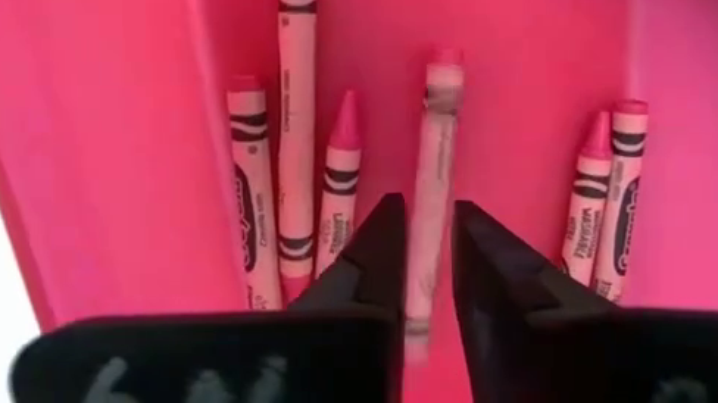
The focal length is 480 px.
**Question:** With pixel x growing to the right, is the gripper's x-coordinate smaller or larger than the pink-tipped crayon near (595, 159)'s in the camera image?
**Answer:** smaller

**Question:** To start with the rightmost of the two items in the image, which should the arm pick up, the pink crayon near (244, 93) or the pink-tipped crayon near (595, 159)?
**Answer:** the pink-tipped crayon

